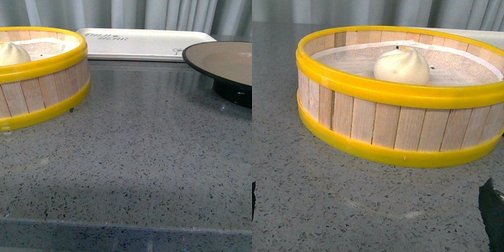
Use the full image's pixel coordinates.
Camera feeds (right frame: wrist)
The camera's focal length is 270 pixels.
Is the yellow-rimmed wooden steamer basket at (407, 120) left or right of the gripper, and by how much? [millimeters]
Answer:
Right 40 millimeters
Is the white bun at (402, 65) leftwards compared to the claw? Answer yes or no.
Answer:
No
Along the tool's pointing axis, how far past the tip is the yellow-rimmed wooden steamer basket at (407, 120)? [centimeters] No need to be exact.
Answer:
Roughly 10 centimeters
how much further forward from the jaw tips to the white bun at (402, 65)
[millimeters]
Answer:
Roughly 187 millimeters
